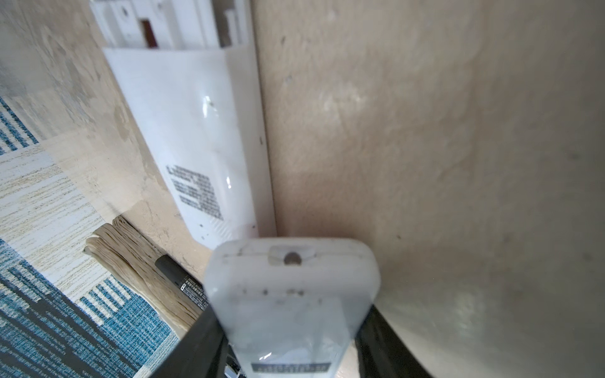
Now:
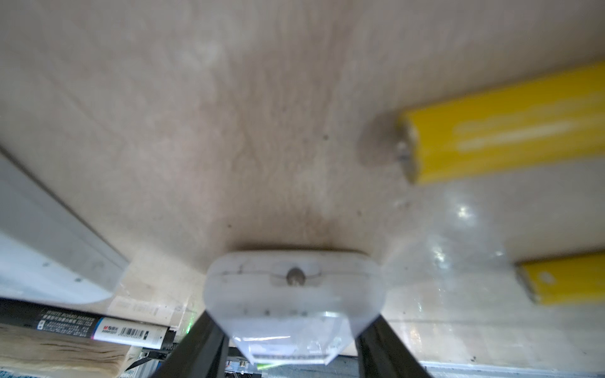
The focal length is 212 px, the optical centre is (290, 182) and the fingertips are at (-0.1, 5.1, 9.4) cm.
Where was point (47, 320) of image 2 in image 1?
[187, 285]
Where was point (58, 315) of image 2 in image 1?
[193, 284]
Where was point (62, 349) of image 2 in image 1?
[187, 313]
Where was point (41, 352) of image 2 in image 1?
[176, 309]
